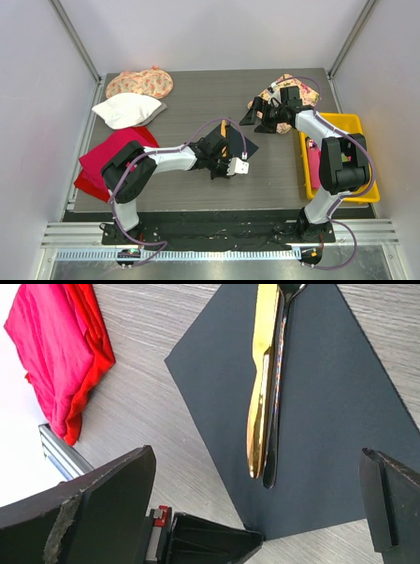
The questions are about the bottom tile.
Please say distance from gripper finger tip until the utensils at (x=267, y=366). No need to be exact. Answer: 13 centimetres
